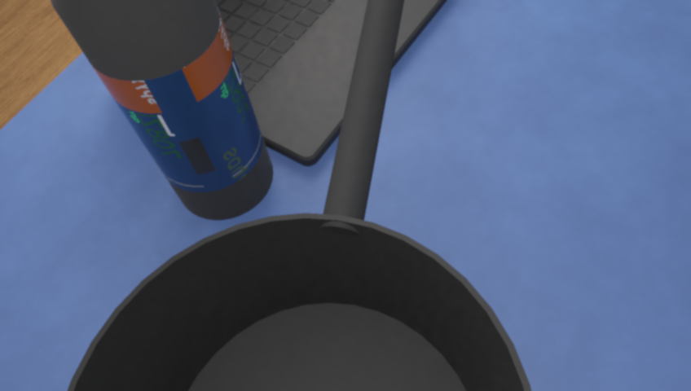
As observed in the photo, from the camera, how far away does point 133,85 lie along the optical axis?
0.290 meters

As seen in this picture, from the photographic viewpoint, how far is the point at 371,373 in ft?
1.123

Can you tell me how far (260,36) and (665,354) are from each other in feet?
1.299

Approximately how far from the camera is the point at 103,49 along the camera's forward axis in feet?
0.885

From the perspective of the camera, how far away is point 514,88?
45.7cm

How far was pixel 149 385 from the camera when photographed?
302 mm

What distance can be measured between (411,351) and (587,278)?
128 millimetres

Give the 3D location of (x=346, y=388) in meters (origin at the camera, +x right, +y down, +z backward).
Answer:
(0.001, 0.119, -0.339)

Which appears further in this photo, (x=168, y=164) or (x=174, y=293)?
(x=168, y=164)

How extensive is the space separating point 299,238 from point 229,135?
0.311 ft

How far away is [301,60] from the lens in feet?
1.566

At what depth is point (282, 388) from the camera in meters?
0.342

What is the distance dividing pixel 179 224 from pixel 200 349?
0.367 feet

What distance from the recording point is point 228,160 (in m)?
0.362

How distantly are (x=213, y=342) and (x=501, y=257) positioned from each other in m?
0.199

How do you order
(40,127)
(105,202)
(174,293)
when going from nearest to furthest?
(174,293), (105,202), (40,127)

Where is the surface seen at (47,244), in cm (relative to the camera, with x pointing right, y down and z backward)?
(-22.4, 3.7, -41.6)

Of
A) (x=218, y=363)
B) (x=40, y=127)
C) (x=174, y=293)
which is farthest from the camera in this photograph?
(x=40, y=127)

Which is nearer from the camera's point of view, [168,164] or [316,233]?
[316,233]

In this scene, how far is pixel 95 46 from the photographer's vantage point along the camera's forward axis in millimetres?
270

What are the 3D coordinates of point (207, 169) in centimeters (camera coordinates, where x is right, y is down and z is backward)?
(-9.0, -1.7, -35.8)

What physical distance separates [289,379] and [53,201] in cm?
24.2
